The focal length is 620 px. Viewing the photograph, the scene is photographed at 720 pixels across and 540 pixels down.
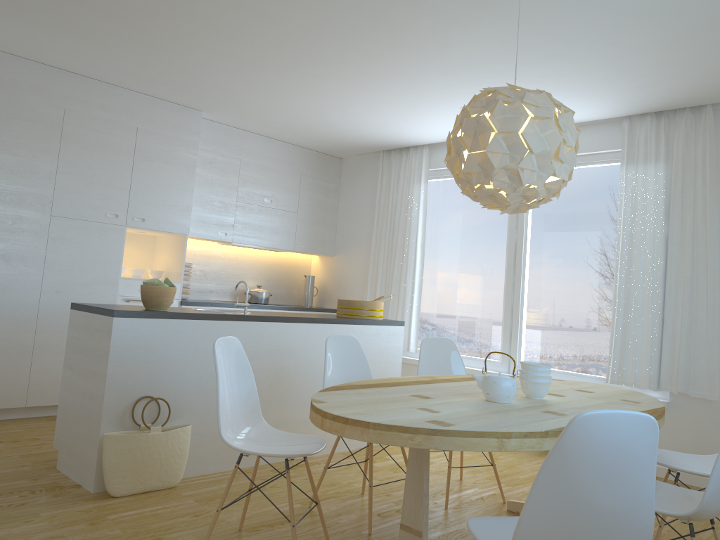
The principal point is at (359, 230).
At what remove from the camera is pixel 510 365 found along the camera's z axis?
5.51 meters

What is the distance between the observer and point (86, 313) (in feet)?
11.7

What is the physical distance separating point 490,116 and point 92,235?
3580 millimetres

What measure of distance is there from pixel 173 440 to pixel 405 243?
345 cm

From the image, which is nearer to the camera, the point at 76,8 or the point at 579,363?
the point at 76,8

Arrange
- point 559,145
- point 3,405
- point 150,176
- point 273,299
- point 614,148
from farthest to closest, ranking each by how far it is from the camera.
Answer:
point 273,299 → point 150,176 → point 614,148 → point 3,405 → point 559,145

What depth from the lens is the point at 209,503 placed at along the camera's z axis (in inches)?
127

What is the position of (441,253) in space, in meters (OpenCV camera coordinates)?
(0.82, 0.23, 6.24)

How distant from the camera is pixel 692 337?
440 cm

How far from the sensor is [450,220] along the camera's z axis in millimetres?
6223

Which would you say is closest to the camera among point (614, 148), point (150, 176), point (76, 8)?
point (76, 8)

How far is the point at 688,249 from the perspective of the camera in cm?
448

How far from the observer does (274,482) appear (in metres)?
3.65

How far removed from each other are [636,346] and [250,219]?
12.3 ft

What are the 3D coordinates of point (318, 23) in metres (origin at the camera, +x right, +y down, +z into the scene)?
(-0.25, -1.22, 3.67)

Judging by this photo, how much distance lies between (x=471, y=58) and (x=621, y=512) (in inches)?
119

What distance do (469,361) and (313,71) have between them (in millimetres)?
3040

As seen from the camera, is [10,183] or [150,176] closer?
[10,183]

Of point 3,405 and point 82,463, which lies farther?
point 3,405

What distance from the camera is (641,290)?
15.3 feet

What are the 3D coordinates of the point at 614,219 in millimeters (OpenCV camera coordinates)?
(2071, -95, 5070)

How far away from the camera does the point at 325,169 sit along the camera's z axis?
23.4ft

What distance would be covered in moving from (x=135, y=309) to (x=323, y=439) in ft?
4.81
